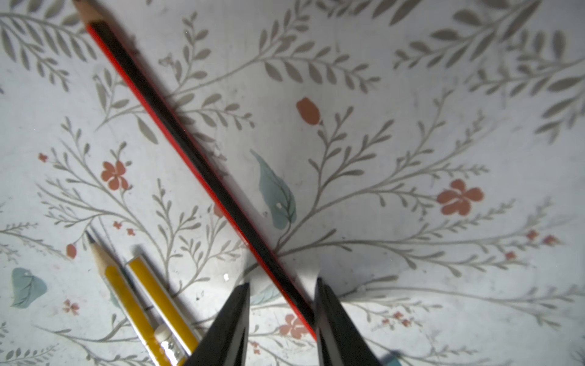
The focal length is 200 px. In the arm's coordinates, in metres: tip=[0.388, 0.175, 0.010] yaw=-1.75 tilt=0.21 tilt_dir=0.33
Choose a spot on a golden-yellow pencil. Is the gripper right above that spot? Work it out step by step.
Golden-yellow pencil: at (108, 270)
Where the gripper would land: (285, 293)
Gap right in the image ≈ -0.084 m
Gap up in the image ≈ 0.008 m
Image right, in the arm's axes = (cos(yaw), sin(yaw)) = (cos(-1.75), sin(-1.75)) = (-0.178, -0.984)
Image up, in the arm's axes = (-sin(yaw), cos(yaw)) = (0.984, -0.178)
Move = gap right × image right + gap up × image up = -0.084 × (-0.178, -0.984) + 0.008 × (0.984, -0.178) = (0.023, 0.081) m
Goal = tip + move = (0.388, 0.175) + (0.023, 0.081) = (0.411, 0.256) m
Length of the move = √(0.023² + 0.081²) = 0.084 m
Lined up (within 0.02 m)? 0.084 ≥ 0.02, so no
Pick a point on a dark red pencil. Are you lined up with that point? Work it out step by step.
Dark red pencil: at (179, 138)
Where the gripper would land: (285, 293)
Gap right in the image ≈ -0.042 m
Gap up in the image ≈ 0.067 m
Image right, in the arm's axes = (cos(yaw), sin(yaw)) = (cos(-1.75), sin(-1.75)) = (-0.178, -0.984)
Image up, in the arm's axes = (-sin(yaw), cos(yaw)) = (0.984, -0.178)
Move = gap right × image right + gap up × image up = -0.042 × (-0.178, -0.984) + 0.067 × (0.984, -0.178) = (0.073, 0.029) m
Goal = tip + move = (0.388, 0.175) + (0.073, 0.029) = (0.461, 0.204) m
Length of the move = √(0.073² + 0.029²) = 0.079 m
Lined up (within 0.02 m)? 0.079 ≥ 0.02, so no
